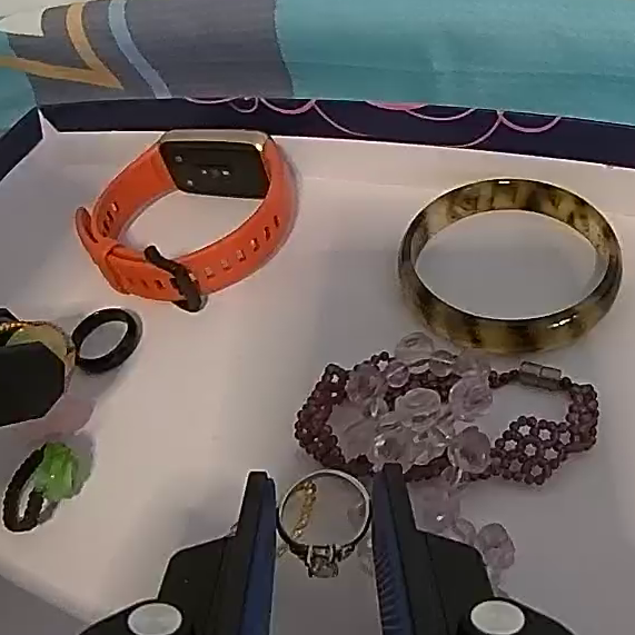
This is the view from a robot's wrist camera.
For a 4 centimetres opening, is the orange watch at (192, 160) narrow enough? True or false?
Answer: False.
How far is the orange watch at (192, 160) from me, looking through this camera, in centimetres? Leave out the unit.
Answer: 22.2
